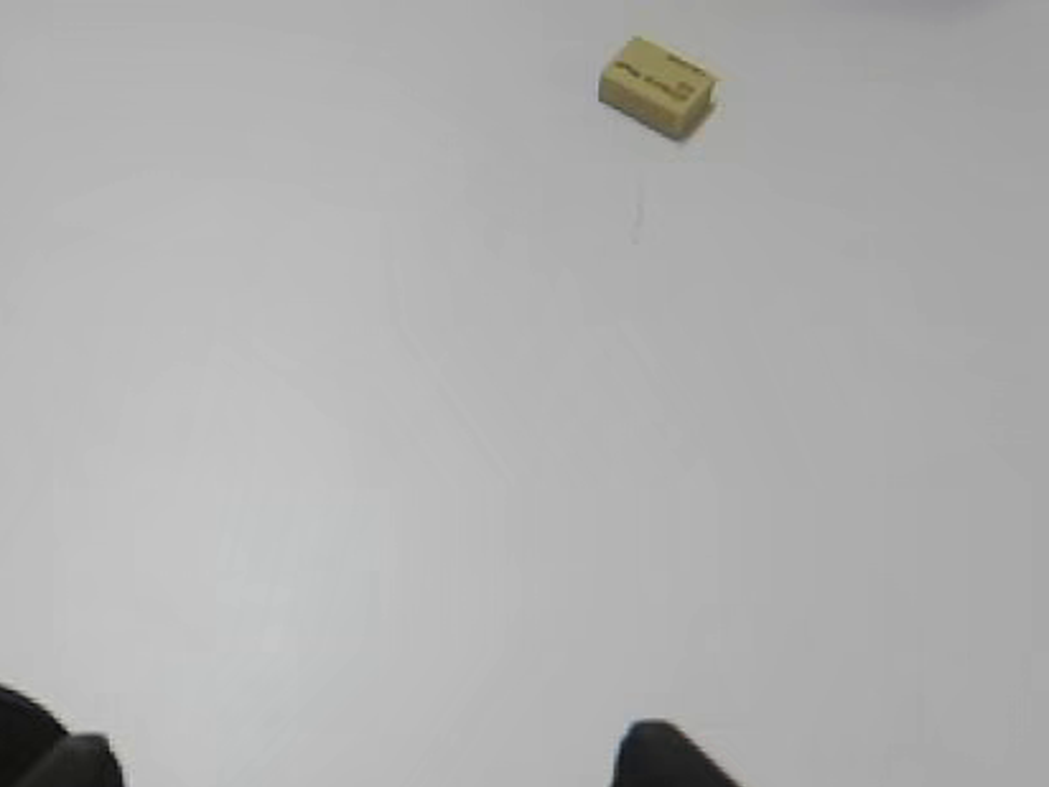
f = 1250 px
Need the yellow eraser block seen at (x=647, y=82)'s length.
A: 15.1 cm
B: 1.6 cm
C: 3.3 cm
D: 7.1 cm
Answer:
C
I'm wondering whether the yellow eraser block seen at (x=647, y=82) is less wide than 1 cm.
A: No
B: Yes
Answer:
A
